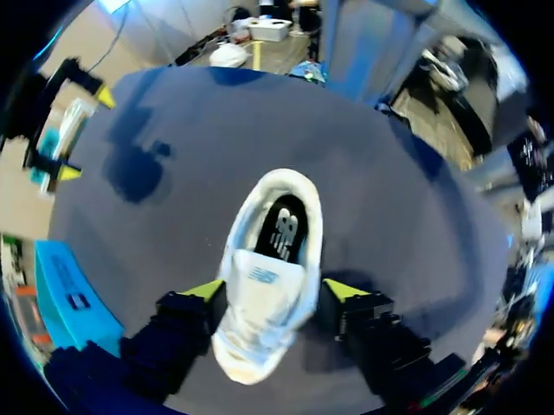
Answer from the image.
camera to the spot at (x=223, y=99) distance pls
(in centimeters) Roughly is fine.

31 cm

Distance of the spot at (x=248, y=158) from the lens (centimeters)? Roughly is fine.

28 cm

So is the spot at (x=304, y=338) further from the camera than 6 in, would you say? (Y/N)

Y

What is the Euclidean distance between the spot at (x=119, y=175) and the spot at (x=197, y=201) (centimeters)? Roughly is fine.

23 cm

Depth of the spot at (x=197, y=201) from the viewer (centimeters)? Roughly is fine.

27 cm

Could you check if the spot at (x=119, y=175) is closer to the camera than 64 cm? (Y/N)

Y

